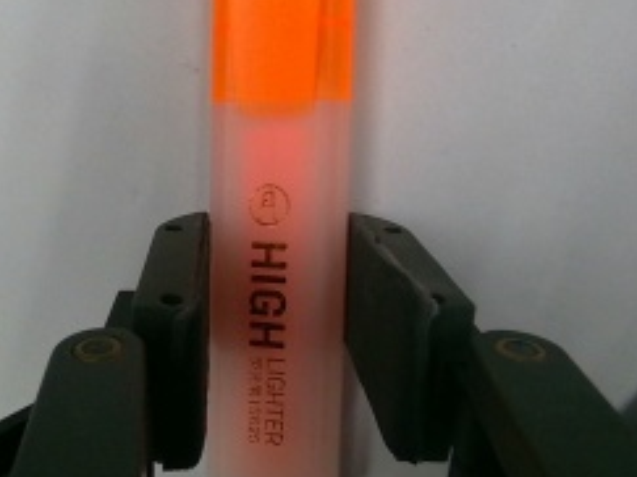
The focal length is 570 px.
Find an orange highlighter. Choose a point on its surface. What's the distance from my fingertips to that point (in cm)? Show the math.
Where the fingertips would meet: at (289, 295), depth ~ 11.4 cm
Orange highlighter: at (281, 93), depth ~ 8.1 cm
Ahead = object depth - fingertip depth = 8.1 - 11.4 = -3.3 cm
Right of the fingertips ~ -0.4 cm
Down from the fingertips ~ -3.1 cm
Straight-line distance = sqrt(ahead**2 + right**2 + down**2) = sqrt((-3.3)**2 + (-0.4)**2 + (-3.1)**2) = 4.5 cm
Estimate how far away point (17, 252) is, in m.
0.13
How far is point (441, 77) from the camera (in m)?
0.10
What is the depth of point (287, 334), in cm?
8.7
